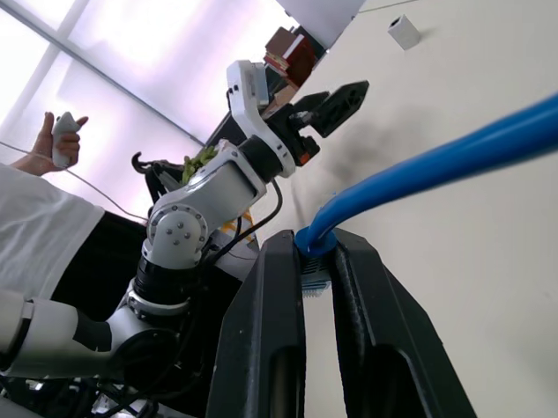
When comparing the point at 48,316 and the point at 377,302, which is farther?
the point at 48,316

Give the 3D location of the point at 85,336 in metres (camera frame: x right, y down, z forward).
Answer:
(-0.181, 0.120, 0.322)

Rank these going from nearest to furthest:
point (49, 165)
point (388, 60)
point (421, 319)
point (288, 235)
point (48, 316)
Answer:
point (421, 319) < point (288, 235) < point (48, 316) < point (388, 60) < point (49, 165)

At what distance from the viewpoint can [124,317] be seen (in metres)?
0.350

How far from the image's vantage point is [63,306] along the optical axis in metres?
0.326

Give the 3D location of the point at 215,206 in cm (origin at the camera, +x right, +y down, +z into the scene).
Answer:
(-6.0, -0.3, 32.9)

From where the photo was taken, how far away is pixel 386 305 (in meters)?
0.064

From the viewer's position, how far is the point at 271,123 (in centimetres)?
34.6

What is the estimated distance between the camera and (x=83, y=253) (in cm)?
76.3

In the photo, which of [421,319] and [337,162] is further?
[337,162]

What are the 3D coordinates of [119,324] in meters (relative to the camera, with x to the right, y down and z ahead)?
(-0.161, 0.116, 0.347)

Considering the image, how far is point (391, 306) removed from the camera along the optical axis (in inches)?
2.55

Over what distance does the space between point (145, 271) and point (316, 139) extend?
0.283m

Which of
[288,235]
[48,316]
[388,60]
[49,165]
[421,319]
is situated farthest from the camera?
[49,165]

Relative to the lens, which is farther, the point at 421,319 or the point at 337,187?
the point at 337,187

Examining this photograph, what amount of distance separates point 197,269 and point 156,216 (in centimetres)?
7.1

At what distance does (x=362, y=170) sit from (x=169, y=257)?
0.688ft

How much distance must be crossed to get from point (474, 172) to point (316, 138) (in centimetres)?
44.5

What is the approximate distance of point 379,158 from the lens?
34.4cm

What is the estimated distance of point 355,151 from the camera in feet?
1.267

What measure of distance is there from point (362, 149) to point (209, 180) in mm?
169

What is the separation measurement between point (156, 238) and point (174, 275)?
4.4cm

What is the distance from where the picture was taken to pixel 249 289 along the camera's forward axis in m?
0.069
